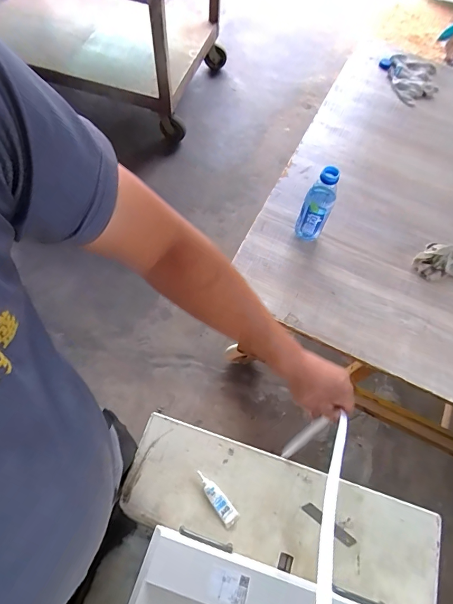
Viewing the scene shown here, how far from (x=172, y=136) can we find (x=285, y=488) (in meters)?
1.72

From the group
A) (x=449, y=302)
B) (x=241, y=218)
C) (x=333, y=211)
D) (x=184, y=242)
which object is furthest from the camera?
(x=241, y=218)

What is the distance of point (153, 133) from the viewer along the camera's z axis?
6.046 feet

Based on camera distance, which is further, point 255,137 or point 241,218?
point 255,137

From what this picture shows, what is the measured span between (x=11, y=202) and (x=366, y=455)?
1.40 m

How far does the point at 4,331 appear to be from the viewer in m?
0.23

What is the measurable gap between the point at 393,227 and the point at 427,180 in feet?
0.73

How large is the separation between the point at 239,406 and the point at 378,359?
2.395 feet

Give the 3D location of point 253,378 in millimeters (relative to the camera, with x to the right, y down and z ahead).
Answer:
(104, 298, 1426)

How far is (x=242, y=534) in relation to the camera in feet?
2.04

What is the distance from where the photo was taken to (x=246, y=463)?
0.67 m

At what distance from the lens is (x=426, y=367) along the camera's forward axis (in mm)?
779

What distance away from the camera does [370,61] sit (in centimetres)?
108.2

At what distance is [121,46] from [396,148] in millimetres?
1497

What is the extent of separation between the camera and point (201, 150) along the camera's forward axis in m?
1.85

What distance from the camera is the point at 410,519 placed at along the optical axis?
0.64 m

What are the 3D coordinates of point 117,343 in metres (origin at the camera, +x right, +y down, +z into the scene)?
(-0.437, 0.168, 1.464)

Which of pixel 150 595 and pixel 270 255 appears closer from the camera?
pixel 150 595

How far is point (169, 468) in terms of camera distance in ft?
2.17

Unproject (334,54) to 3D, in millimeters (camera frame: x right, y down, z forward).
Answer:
(537, -1226, 1806)

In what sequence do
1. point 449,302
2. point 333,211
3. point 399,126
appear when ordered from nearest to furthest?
point 449,302
point 333,211
point 399,126

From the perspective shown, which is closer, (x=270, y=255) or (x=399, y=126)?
(x=270, y=255)

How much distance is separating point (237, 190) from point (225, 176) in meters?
0.11
